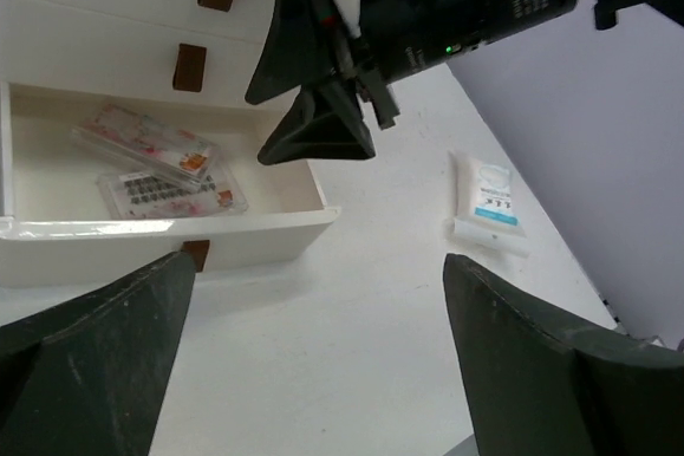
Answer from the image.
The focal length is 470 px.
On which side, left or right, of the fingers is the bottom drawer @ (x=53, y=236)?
Left.
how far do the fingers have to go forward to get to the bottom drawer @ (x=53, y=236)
85 millimetres.
